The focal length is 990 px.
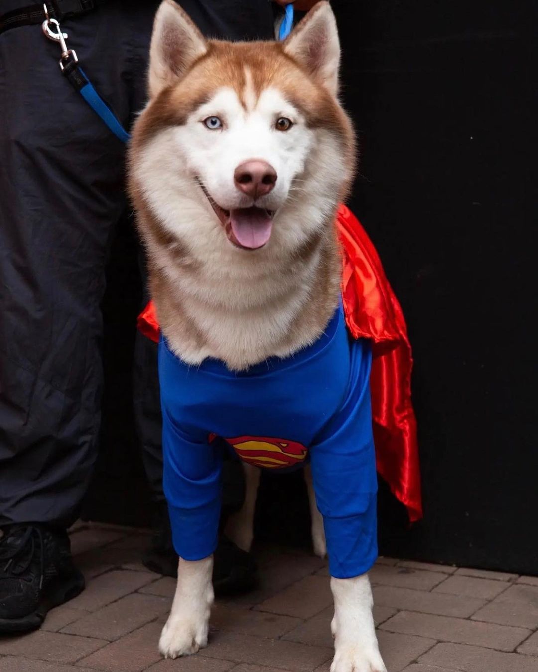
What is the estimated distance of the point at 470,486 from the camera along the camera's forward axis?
10.7 ft

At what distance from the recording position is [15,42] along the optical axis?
288cm

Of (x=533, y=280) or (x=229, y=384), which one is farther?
(x=533, y=280)

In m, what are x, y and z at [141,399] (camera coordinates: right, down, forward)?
(-0.42, 0.21, 3.29)

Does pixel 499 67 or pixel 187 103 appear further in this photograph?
pixel 499 67

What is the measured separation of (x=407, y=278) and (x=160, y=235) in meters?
1.06

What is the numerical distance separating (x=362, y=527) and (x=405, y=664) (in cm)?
38

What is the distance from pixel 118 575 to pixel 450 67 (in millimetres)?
1972

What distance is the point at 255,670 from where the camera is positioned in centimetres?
256

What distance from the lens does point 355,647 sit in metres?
2.52

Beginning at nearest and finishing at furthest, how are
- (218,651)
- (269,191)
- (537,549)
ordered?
(269,191)
(218,651)
(537,549)

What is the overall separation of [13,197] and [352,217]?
102 centimetres

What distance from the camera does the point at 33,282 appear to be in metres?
2.97

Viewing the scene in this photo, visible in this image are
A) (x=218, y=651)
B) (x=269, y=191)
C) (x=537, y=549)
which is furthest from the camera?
(x=537, y=549)

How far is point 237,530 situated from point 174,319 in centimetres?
111

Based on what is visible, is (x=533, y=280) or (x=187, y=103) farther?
(x=533, y=280)

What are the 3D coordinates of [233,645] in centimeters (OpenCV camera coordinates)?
(-10, 86, 273)

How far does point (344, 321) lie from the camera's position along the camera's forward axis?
8.73ft

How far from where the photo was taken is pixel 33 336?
2.99 metres

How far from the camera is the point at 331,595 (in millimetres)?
3086

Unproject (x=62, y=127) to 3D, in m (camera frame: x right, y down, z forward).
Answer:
(-0.61, -0.61, 2.90)

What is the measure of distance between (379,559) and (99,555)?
0.99 metres

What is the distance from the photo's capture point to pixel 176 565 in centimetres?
325
